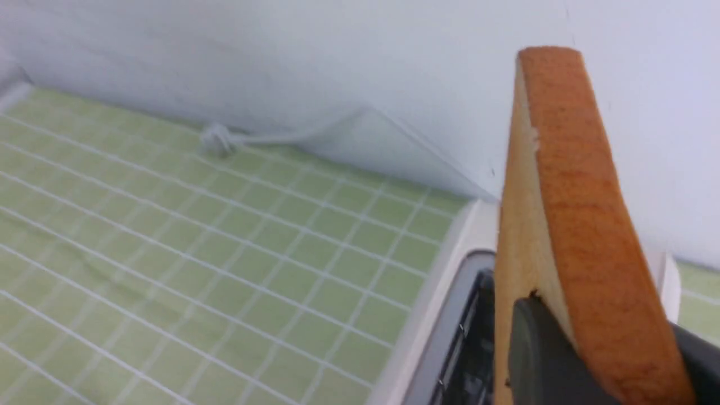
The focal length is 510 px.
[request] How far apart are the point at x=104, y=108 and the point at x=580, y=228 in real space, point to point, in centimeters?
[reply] approx. 77.5 centimeters
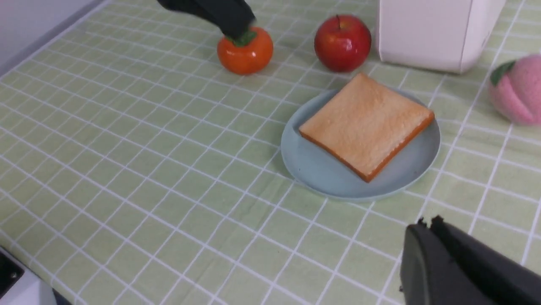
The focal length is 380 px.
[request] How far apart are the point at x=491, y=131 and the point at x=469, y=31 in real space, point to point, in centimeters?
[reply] approx. 11.8 centimeters
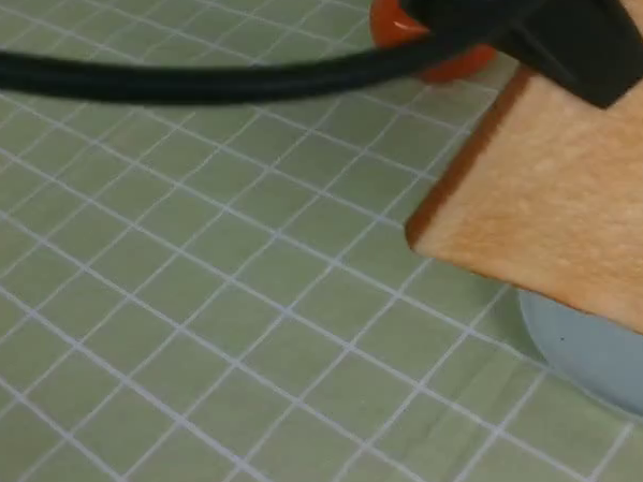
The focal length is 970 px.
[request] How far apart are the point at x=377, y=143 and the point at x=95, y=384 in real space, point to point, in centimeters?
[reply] approx. 22.1 centimeters
